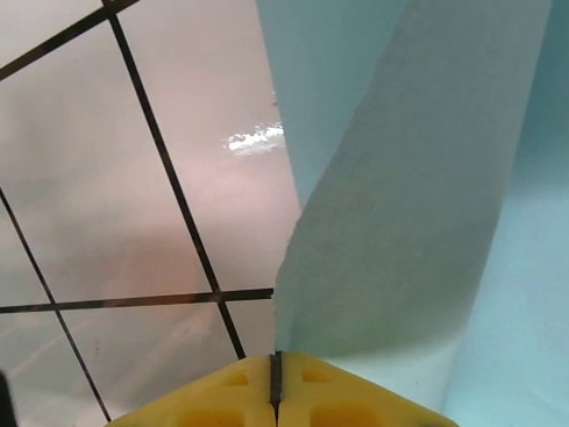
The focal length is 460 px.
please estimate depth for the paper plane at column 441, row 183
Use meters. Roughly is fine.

0.10 m

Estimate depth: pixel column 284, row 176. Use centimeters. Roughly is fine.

13 cm

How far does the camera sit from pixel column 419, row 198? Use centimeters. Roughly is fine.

10 cm

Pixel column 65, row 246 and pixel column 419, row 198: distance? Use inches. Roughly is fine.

6 in

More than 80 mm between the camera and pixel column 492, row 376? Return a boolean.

True

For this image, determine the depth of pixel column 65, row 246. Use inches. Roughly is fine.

8 in

